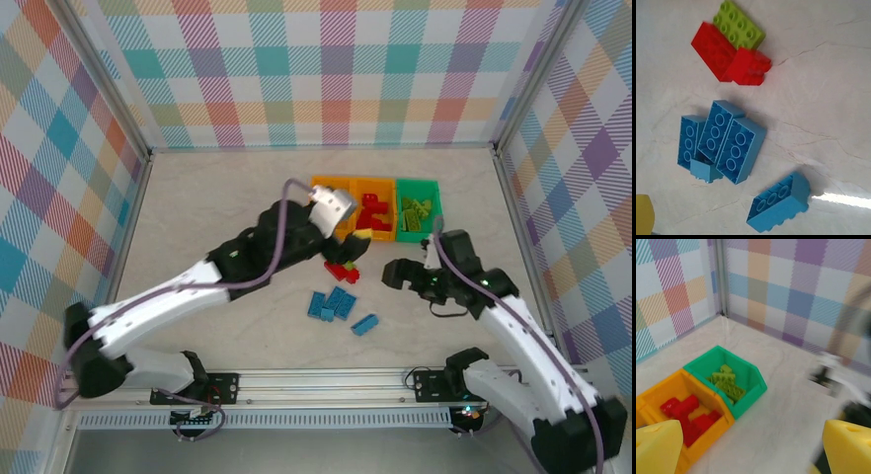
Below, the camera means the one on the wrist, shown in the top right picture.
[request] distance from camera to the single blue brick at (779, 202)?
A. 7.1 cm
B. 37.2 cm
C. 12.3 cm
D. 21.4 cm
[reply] D. 21.4 cm
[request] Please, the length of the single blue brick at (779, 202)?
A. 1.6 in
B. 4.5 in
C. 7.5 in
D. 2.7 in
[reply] D. 2.7 in
